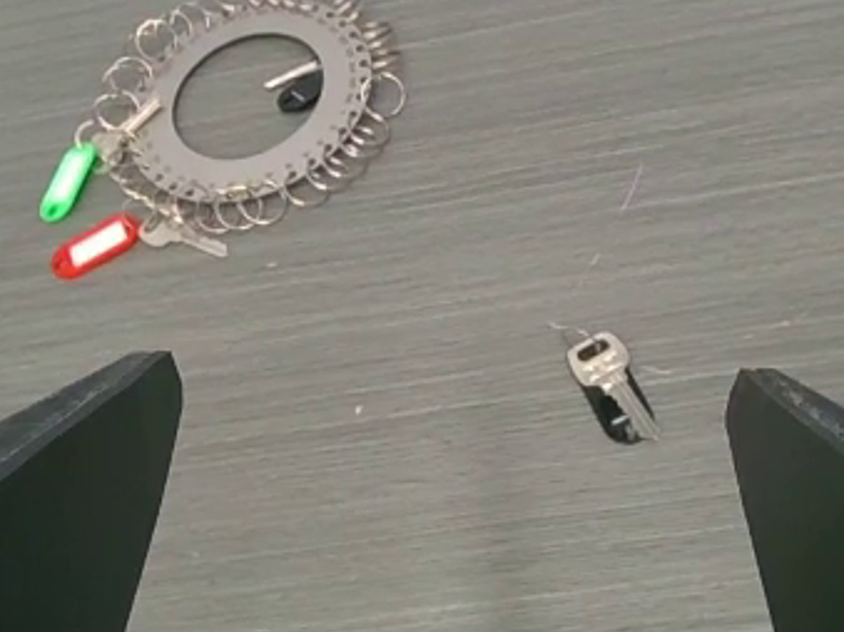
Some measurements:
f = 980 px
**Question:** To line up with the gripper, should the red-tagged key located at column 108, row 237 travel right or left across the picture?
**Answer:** right

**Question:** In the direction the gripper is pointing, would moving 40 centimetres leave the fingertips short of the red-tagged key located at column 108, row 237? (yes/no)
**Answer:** No

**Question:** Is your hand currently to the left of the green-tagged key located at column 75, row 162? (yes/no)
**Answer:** No

